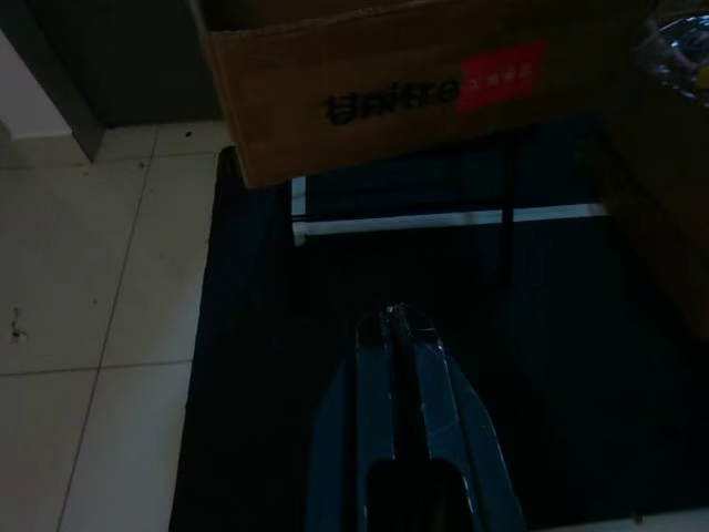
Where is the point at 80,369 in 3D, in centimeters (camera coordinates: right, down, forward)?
(-50.1, 18.6, 80.0)

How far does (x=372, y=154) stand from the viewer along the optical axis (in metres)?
0.473

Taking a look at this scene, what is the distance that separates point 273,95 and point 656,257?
77.1 cm

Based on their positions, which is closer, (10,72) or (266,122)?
(266,122)

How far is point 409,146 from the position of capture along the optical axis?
480 mm

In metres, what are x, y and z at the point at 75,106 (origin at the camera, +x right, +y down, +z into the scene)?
(-0.666, -0.371, 1.045)

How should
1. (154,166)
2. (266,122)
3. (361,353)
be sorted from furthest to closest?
(154,166)
(266,122)
(361,353)

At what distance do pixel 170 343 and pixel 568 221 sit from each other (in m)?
0.811

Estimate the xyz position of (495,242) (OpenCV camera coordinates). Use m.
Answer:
(0.267, -0.046, 0.895)

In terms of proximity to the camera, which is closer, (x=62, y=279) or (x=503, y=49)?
(x=503, y=49)

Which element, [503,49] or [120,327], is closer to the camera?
[503,49]

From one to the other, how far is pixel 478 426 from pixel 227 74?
13.97 inches

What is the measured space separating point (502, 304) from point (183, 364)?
22.91 inches

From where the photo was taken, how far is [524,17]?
1.277ft

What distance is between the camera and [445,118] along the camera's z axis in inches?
18.13

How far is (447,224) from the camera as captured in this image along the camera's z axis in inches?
36.03

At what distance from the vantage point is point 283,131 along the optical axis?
0.415 meters

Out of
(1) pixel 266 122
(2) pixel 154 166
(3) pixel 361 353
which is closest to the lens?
(3) pixel 361 353

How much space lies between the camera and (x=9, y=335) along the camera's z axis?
835mm

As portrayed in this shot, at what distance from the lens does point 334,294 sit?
2.743 ft

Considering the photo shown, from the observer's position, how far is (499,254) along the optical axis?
851 millimetres

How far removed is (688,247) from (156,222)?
1003 mm

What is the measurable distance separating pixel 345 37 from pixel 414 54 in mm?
67
